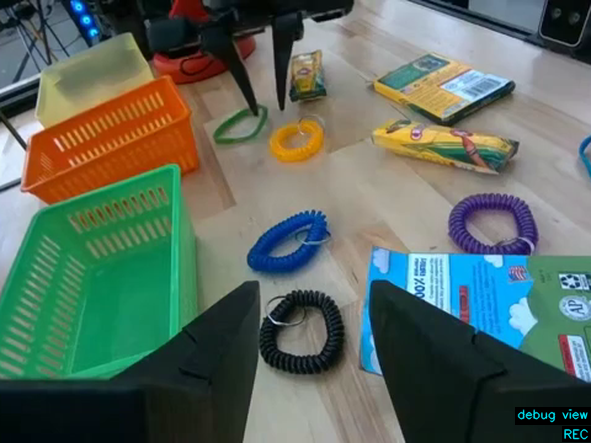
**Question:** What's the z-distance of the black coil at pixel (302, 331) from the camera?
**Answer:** 22.7 cm

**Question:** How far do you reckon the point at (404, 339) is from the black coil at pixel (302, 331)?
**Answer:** 14.9 cm

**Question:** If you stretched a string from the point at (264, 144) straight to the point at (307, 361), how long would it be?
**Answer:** 22.6 cm

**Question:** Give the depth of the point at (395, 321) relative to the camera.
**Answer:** 8.9 cm

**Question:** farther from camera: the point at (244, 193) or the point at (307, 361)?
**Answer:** The point at (244, 193)

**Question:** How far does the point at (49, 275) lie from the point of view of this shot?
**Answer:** 26.6 cm

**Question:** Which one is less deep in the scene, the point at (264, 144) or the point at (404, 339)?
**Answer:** The point at (404, 339)

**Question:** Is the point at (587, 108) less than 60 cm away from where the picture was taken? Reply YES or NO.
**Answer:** YES

